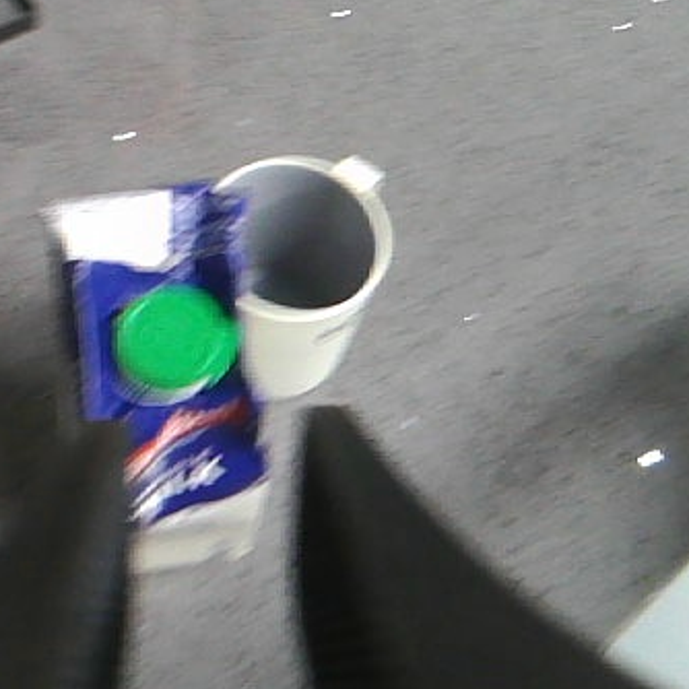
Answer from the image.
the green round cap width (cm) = 3.7
